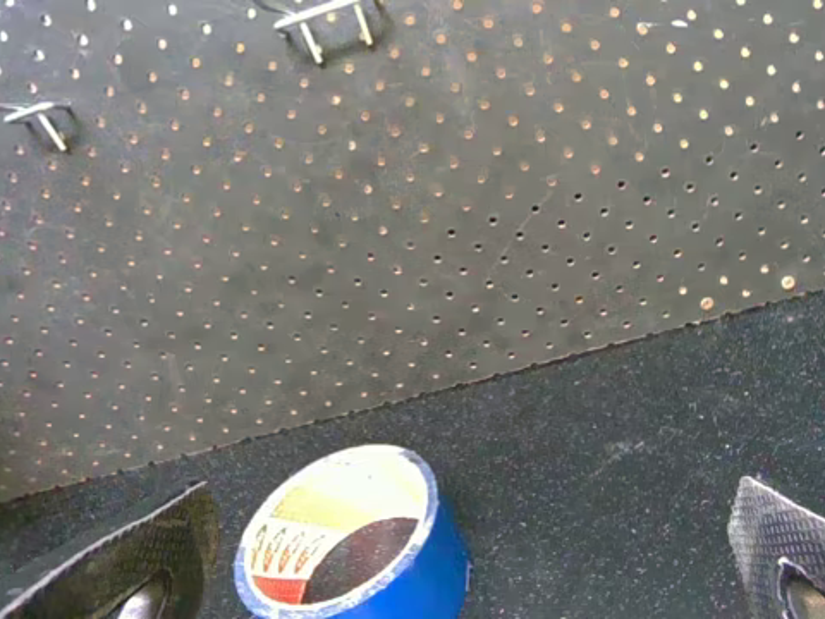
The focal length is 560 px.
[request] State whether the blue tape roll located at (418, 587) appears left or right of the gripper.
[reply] left
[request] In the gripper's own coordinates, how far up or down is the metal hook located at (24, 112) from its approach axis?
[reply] 2.7 centimeters up
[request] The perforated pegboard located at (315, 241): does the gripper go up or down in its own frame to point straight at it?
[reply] down
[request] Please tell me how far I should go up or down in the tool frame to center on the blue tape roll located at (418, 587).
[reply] 12.3 centimeters down
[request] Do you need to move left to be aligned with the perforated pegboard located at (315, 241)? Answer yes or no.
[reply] yes
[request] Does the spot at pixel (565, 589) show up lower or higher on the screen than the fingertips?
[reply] lower
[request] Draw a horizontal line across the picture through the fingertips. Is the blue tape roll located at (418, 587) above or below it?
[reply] below
